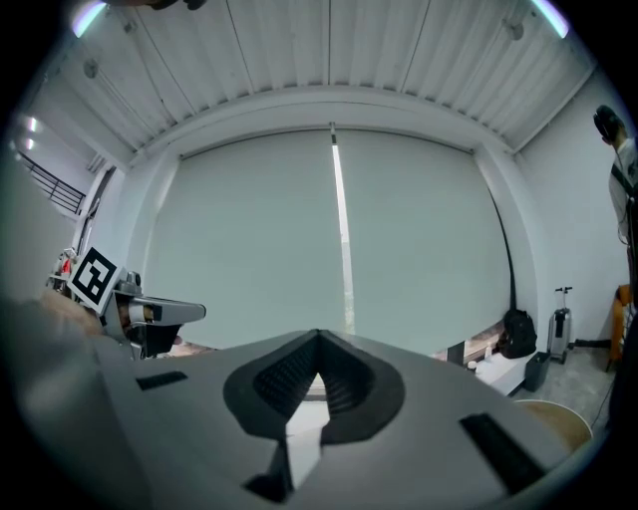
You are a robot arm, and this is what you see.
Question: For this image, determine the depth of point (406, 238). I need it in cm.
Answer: 91.0 centimetres

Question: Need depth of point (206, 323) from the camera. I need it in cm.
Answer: 79.3 centimetres

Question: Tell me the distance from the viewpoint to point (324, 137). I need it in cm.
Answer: 113.7 centimetres

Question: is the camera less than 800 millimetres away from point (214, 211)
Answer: no

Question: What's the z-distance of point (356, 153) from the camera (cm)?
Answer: 108.2 centimetres

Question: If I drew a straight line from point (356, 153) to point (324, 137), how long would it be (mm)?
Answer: 341 millimetres

